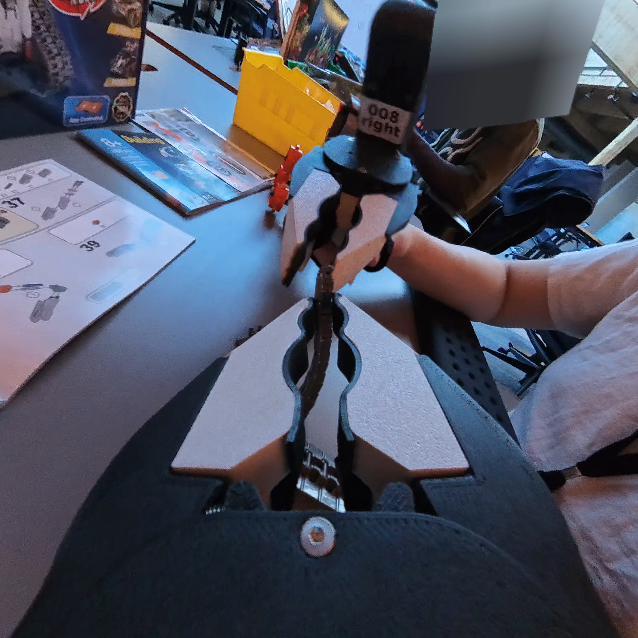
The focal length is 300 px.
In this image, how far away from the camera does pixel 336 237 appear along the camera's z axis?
0.844ft

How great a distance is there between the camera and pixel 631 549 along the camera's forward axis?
0.217 metres

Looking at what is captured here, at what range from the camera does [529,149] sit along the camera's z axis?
2.844 ft

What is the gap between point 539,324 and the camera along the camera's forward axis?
0.409 m

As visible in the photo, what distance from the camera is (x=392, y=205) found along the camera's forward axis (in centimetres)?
21.9

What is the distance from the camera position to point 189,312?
0.225m

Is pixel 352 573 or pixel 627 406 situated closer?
pixel 352 573

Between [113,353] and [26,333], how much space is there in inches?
1.50

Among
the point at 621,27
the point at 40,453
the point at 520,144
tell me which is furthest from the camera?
the point at 621,27

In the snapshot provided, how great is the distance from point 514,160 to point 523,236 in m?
0.401

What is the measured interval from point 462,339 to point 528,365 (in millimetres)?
2011

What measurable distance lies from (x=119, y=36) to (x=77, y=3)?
5.1 cm

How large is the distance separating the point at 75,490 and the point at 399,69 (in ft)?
0.954

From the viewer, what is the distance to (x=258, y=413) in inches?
3.02

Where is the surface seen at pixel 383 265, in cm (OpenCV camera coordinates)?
(6.1, -5.1, 28.6)

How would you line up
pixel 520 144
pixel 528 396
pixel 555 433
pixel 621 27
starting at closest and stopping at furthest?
pixel 555 433, pixel 528 396, pixel 520 144, pixel 621 27

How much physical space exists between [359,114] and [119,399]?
10.19 inches

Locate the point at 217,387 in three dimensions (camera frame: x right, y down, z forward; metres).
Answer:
(-0.028, 0.019, 0.085)

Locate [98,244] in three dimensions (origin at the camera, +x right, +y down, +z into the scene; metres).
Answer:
(-0.158, -0.053, 0.223)

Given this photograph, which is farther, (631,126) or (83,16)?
(631,126)

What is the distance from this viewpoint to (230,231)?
320 millimetres

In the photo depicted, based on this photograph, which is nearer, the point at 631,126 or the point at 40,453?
the point at 40,453

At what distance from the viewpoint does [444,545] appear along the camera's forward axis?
48mm
